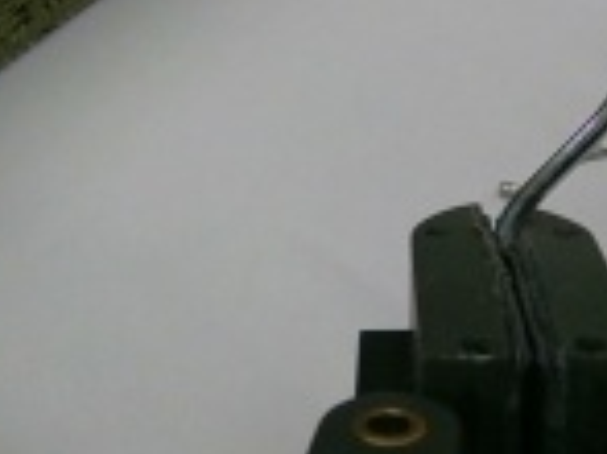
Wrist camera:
depth from camera for the point at x=563, y=369
Give it in inches. Digits only. 3.2
How far into the scene is the point at x=2, y=418, counting from the camera, in inches? Digits only. 8.7
From where this photo was taken, how far away is the point at x=258, y=113, in inches? Digits only. 10.2
What is the distance between the camera and the point at x=200, y=167, in inches? Digits only. 10.0
the depth at the point at x=592, y=14, in inches? Digits only. 9.6
How far from the camera would you say the point at x=249, y=142 is, in inches? Digits only. 10.0
